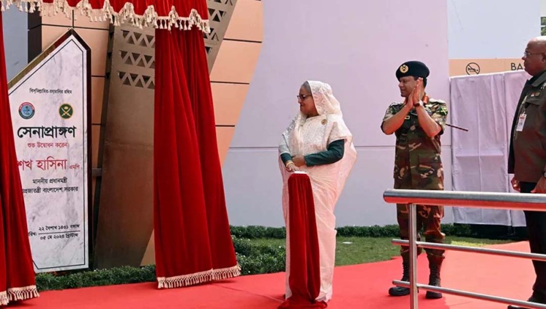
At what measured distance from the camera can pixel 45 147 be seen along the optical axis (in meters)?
5.80

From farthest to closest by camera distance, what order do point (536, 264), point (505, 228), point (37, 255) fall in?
point (505, 228) > point (37, 255) > point (536, 264)

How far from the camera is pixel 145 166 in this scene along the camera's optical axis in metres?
6.26

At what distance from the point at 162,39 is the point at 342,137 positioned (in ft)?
6.03

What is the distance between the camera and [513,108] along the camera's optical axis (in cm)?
860

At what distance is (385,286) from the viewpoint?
5.30m

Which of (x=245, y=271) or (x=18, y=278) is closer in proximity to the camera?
(x=18, y=278)

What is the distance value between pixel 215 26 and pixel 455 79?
4552 mm

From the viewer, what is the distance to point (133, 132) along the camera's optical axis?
6184mm

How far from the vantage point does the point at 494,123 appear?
350 inches

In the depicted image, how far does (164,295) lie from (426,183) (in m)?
2.09

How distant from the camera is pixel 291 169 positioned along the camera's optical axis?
4602 millimetres

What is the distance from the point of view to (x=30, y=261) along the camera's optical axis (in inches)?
185

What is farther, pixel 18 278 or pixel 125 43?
pixel 125 43

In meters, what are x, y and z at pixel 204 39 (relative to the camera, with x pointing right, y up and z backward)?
(-0.65, 1.09, -6.38)

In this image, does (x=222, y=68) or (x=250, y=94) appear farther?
(x=250, y=94)

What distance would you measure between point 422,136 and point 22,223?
2872mm

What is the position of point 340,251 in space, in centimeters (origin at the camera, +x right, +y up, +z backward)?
(77, -112, -768)

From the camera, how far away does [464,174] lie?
939cm

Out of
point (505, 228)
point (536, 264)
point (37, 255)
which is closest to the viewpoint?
point (536, 264)

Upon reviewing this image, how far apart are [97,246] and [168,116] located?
1554 millimetres

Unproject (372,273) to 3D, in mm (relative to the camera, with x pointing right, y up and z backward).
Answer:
(886, -1064, -5980)

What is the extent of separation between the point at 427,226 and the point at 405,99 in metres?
0.91
